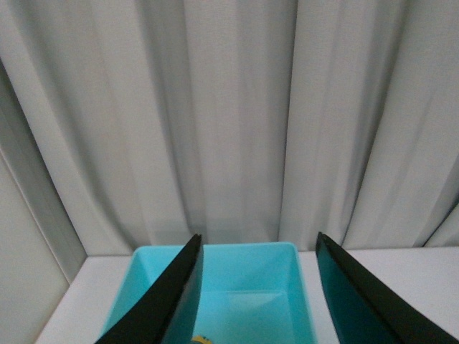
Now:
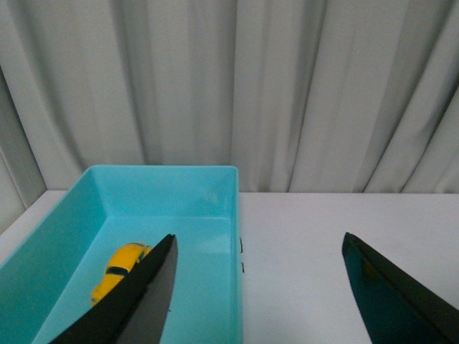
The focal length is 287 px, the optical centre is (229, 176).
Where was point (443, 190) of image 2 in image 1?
out of view
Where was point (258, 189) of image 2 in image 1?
[309, 248]
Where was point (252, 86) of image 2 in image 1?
[308, 155]
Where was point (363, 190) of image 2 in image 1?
[424, 244]
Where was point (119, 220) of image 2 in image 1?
hidden
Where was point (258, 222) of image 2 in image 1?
[316, 293]
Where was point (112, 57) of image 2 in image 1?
[154, 137]
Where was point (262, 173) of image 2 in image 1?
[315, 233]
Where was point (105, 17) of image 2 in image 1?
[147, 99]
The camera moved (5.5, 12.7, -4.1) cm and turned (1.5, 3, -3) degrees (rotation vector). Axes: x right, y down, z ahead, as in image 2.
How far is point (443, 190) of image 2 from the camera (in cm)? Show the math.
Same point in image 1: out of view, so can't triangulate
Estimated depth ≈ 58.0 cm
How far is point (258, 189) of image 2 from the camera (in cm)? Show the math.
Same point in image 1: (309, 248)
Lens distortion: small
Without the rotation = (309, 248) rotated by (-1.5, -3, 3) degrees = (290, 259)
Shift in y = 259 - 189 = 70 px
Pixels from centre = 259 - 176 = 83 px
Depth = (focal length × move down - pixels from centre × move ahead) / shift = (287 × 12.7 - 83 × (-4.1)) / 70 = (3644.9 - (-340.3)) / 70 = 3985.2 / 70 = 56.9 cm
